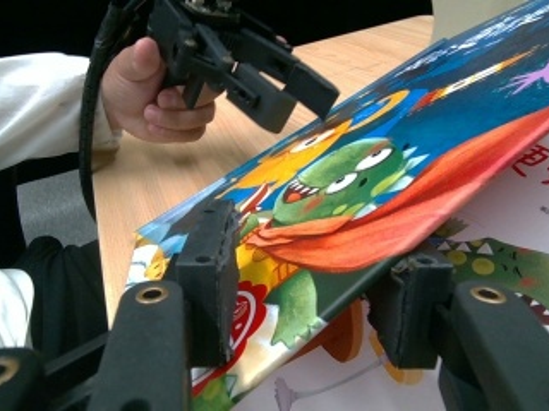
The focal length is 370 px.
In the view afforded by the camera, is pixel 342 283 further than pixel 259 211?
No

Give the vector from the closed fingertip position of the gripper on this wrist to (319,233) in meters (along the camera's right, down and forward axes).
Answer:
(0.008, 0.002, 0.001)

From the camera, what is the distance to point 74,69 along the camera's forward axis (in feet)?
0.98

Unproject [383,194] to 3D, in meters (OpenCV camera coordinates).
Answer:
(0.031, -0.003, 0.109)

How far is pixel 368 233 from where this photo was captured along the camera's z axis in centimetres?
9.3

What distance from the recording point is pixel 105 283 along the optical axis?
0.23 meters

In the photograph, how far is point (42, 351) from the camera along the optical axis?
0.840ft

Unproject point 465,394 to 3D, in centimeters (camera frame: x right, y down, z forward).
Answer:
(3.3, 3.3, 6.4)

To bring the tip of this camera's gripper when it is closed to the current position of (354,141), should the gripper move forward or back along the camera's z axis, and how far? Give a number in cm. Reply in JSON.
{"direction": "forward", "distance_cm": 7.4}

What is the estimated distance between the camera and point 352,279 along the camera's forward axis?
0.08 m

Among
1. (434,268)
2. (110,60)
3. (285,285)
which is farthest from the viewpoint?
(110,60)

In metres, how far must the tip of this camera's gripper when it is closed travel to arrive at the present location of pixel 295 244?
0.008

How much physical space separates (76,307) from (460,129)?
0.29 metres

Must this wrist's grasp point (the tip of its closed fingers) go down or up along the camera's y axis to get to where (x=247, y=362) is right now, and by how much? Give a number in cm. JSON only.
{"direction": "down", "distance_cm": 2.7}

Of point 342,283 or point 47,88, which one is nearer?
point 342,283

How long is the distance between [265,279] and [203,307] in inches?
1.29

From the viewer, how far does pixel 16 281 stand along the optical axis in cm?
30.4

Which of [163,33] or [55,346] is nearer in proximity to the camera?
[163,33]

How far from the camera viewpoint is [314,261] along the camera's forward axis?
0.10 meters

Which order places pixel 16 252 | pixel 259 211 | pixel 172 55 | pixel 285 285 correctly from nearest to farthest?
1. pixel 285 285
2. pixel 259 211
3. pixel 172 55
4. pixel 16 252

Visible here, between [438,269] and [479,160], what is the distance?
0.03m

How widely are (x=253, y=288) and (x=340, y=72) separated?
0.44 meters

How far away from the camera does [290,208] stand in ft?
0.53

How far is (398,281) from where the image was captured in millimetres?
77

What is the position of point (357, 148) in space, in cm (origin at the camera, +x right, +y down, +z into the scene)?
(3.9, -2.7, 17.6)

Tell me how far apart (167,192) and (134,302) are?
0.830ft

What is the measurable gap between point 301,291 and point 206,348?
0.03 metres
